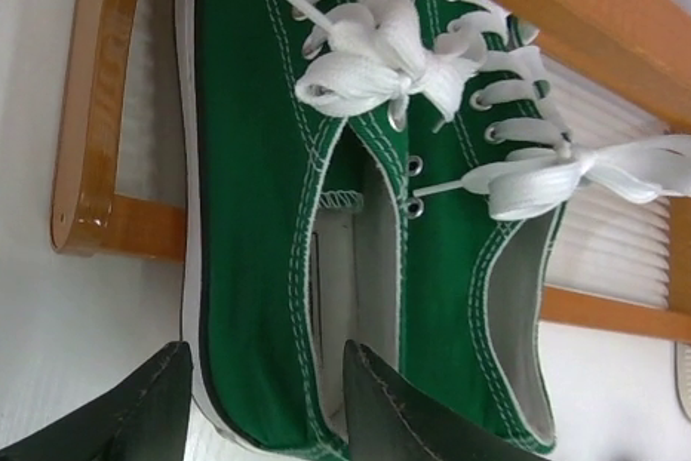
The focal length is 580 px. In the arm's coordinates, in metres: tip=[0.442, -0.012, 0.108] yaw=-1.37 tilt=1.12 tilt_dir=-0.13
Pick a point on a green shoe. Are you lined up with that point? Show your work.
Green shoe: pixel (258, 325)
Where the gripper would land if lowered straight down: (214, 358)
Error right in the image ≈ 0.009 m
Error up in the image ≈ 0.009 m
Image right, in the arm's axes = (cos(yaw), sin(yaw)) = (cos(-1.37), sin(-1.37)) = (0.199, -0.980)
Image up, in the arm's axes = (-sin(yaw), cos(yaw)) = (0.980, 0.199)
Move = error right · image right + error up · image up = 0.009 · (0.199, -0.980) + 0.009 · (0.980, 0.199) = (0.011, -0.007) m
New position = tip + move = (0.442, -0.012) + (0.011, -0.007) = (0.453, -0.019) m
Distance to move = √(0.011² + (-0.007)²) = 0.013 m
Lined up (within 0.02 m)? 0.013 < 0.02, so yes
